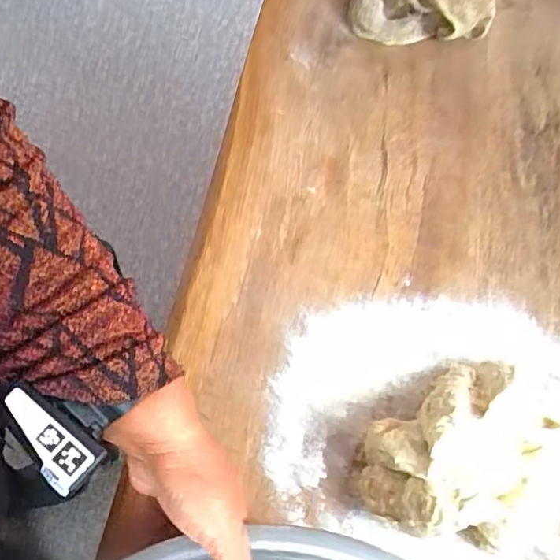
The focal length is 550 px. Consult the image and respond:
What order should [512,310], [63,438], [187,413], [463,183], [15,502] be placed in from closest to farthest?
[63,438]
[187,413]
[512,310]
[463,183]
[15,502]

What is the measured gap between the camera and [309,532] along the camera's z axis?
344 millimetres

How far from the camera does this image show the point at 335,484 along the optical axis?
46.6 centimetres

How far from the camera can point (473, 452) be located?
0.419 m

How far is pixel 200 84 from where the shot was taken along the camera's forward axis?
1668 mm

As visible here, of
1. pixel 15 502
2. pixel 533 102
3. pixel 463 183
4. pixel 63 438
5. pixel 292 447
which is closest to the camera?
pixel 63 438

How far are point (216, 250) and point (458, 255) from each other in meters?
0.242

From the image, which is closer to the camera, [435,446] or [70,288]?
[70,288]

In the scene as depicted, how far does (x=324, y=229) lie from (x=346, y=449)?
0.226 metres

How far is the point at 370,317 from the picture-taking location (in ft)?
1.800

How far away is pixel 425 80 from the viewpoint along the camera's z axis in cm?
70.2

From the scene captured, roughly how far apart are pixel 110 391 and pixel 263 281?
0.272 meters

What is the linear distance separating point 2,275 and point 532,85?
25.21 inches

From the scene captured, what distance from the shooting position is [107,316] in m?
0.306

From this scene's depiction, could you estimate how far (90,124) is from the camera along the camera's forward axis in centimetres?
161.1

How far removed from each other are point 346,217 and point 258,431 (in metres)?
0.244

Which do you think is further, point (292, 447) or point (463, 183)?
point (463, 183)

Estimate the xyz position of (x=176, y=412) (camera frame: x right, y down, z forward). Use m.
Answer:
(-0.062, 0.080, 0.318)

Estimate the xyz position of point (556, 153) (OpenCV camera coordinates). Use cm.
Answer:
(28.9, -12.9, 66.5)

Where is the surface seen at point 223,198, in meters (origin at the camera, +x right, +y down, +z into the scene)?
(-0.062, -0.082, 0.589)

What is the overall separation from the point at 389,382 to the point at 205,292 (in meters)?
0.190

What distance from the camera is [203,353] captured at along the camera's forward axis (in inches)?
19.81

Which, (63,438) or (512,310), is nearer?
(63,438)
